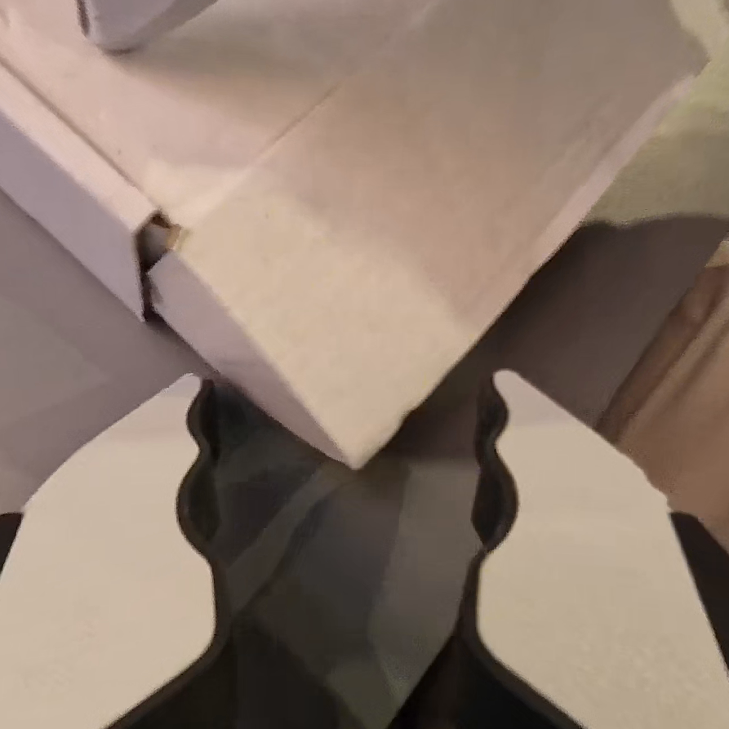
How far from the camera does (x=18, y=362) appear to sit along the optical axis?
137 millimetres

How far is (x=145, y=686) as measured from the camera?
64mm

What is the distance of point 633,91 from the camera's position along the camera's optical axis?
14.2 centimetres

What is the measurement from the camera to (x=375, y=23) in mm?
119

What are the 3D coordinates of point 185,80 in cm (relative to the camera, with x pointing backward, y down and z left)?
(-10.6, -4.3, 2.8)

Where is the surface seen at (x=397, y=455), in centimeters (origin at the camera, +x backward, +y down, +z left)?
(-16.0, 2.4, -0.8)

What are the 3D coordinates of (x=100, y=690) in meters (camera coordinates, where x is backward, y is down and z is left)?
(-0.063, 0.034, 0.027)

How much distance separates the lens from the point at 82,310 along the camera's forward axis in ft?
0.471

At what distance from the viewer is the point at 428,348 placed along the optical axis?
0.119m

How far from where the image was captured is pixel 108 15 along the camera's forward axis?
0.095 m

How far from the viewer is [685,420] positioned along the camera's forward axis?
207 millimetres

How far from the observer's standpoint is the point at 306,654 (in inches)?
5.59
